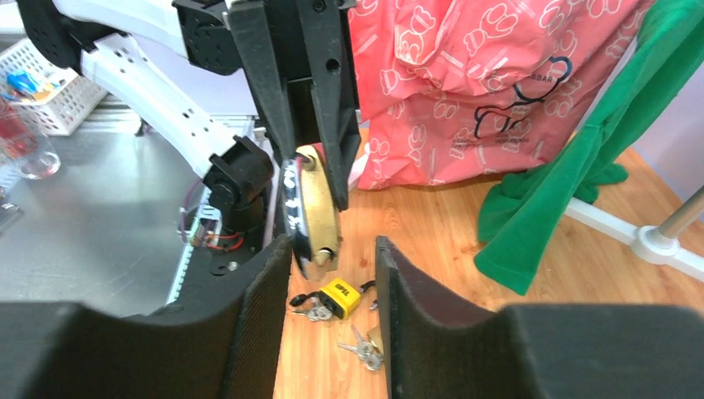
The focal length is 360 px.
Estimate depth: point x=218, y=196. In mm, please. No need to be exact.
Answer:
479
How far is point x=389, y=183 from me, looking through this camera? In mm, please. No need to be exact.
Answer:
619
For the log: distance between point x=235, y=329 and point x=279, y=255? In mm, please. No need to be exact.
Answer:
46
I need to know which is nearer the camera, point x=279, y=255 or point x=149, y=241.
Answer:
point x=279, y=255
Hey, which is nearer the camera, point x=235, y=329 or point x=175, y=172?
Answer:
point x=235, y=329
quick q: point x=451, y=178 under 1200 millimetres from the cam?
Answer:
yes
